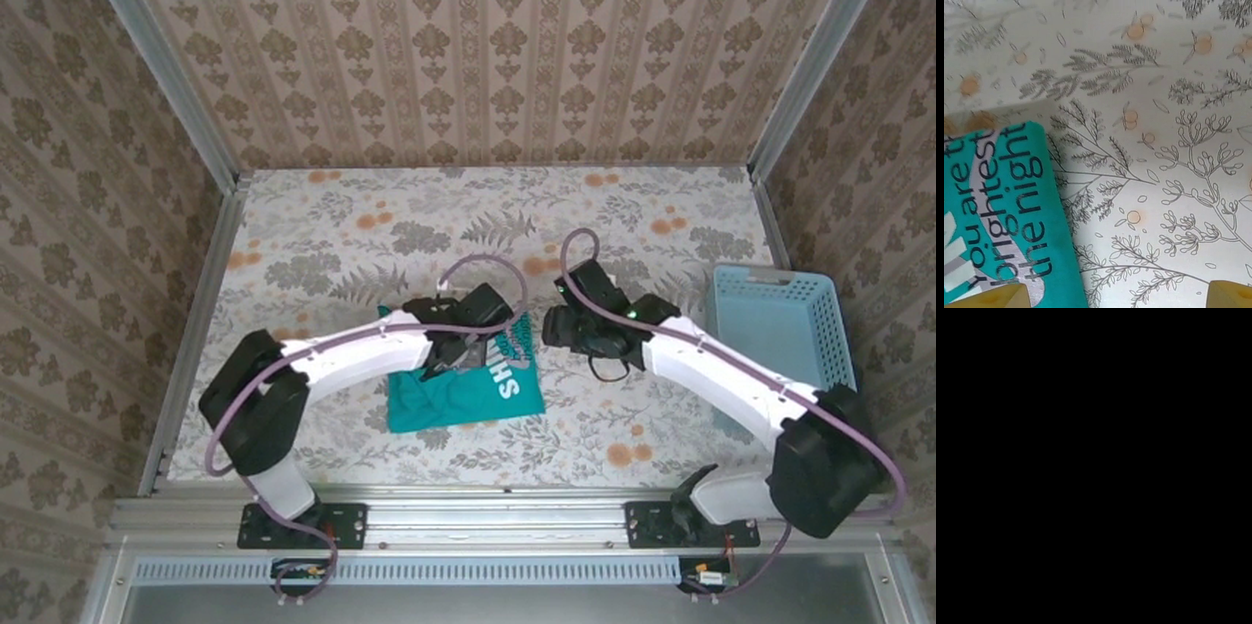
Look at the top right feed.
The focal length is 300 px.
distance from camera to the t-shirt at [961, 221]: 19.0 cm.
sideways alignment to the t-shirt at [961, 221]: 9.9 cm left.
